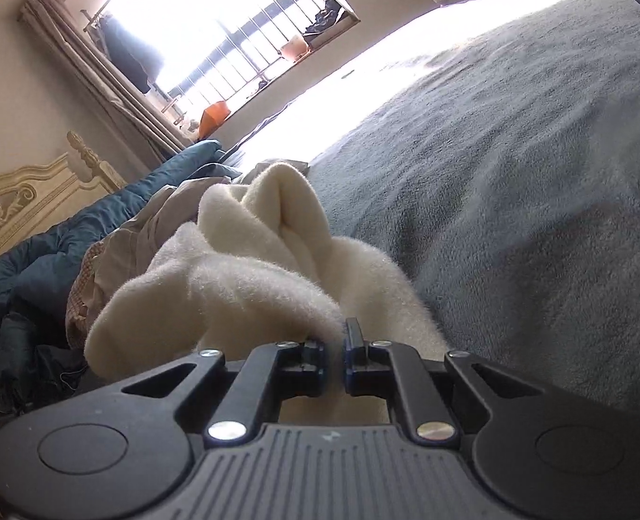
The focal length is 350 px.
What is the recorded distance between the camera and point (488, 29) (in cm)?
53.8

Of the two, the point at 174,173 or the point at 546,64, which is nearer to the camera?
the point at 546,64

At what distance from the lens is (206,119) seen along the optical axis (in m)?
2.277

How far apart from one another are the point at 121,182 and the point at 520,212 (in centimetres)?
220.1

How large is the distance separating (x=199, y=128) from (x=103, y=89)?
79.6cm

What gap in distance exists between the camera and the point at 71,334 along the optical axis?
29.09 inches

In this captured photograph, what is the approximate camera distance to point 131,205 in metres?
1.167

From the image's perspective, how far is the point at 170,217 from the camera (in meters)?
0.638

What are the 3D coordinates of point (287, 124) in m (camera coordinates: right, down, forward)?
(-0.108, -0.442, 1.099)

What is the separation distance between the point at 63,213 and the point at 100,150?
0.721 metres

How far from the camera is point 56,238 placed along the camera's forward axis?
3.568 ft

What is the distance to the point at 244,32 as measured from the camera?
2483 mm

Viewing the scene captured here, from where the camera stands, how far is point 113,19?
1.917 m

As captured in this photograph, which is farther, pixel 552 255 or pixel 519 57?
pixel 519 57

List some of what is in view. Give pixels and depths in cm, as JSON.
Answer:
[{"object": "teal quilt", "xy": [41, 260], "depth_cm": 89.2}]

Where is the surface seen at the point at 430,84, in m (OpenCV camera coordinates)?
(0.177, -0.283, 0.500)

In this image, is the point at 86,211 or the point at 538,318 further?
the point at 86,211

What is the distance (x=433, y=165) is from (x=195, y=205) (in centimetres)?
47.5
